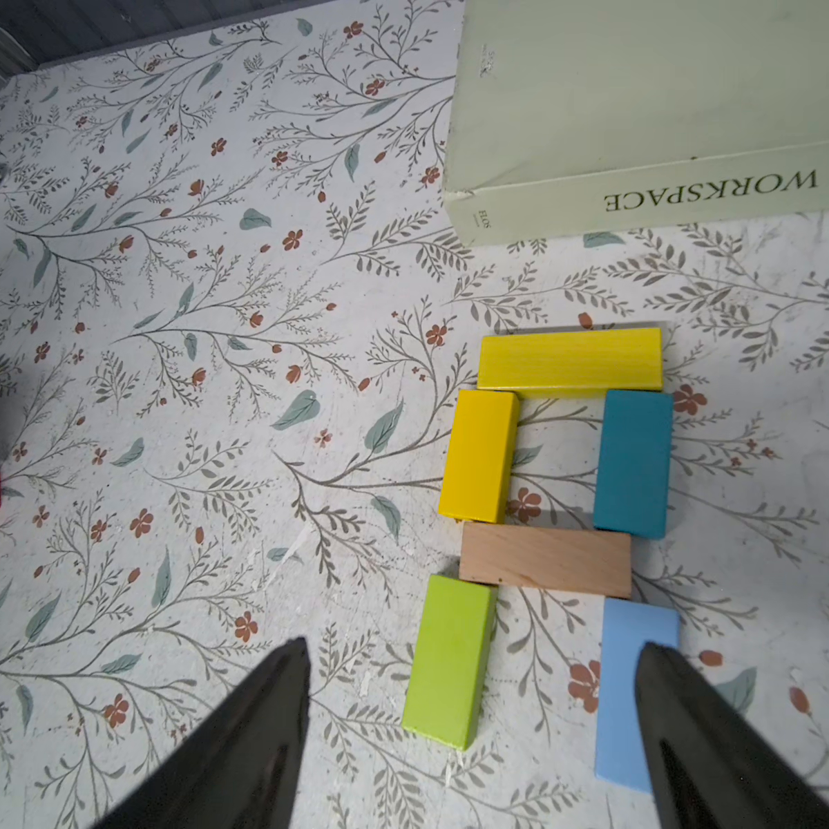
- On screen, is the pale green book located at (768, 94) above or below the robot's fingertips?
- Above.
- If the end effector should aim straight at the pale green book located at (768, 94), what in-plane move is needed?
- Right: 133 mm; up: 113 mm.
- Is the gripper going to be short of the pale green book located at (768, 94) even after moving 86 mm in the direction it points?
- Yes.
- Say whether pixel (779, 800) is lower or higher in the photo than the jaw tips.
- Lower.
